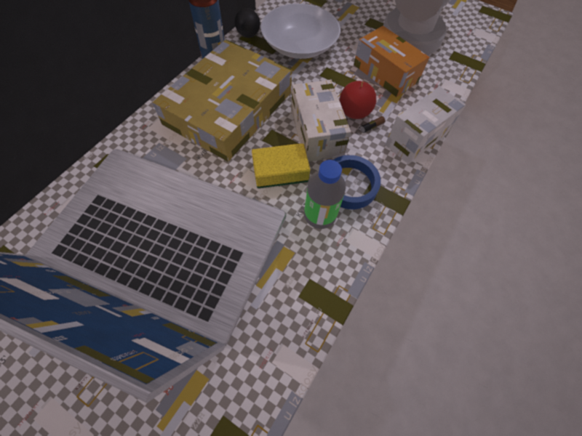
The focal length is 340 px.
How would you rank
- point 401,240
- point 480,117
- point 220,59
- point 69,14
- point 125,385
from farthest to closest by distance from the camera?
point 480,117, point 401,240, point 69,14, point 220,59, point 125,385

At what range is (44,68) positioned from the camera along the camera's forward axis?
74.1 cm

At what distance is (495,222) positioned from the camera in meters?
1.479

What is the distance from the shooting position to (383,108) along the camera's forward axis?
0.678 m

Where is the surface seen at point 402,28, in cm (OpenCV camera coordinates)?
(24.6, -41.8, 74.3)

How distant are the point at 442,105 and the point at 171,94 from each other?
18.72 inches

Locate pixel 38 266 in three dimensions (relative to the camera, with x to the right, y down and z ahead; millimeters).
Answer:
(-351, 67, 467)

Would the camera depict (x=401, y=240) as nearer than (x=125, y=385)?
No

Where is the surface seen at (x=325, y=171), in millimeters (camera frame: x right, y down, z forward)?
(46, -61, 446)

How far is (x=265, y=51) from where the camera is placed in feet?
2.452

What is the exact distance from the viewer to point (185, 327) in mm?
458

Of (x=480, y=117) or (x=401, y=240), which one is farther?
(x=480, y=117)

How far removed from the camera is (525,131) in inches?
68.05

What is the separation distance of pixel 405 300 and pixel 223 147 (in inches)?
40.35

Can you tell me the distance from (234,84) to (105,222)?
326 mm

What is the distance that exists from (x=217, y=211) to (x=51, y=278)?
23.8 centimetres

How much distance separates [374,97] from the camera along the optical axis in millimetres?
618

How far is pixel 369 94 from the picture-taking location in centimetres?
61.1

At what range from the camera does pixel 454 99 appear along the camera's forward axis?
23.19 inches

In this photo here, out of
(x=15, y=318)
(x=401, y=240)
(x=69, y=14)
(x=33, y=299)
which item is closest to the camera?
(x=15, y=318)

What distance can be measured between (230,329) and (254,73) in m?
0.456

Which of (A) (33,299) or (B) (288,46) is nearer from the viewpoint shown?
(A) (33,299)

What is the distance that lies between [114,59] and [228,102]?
49.4 cm
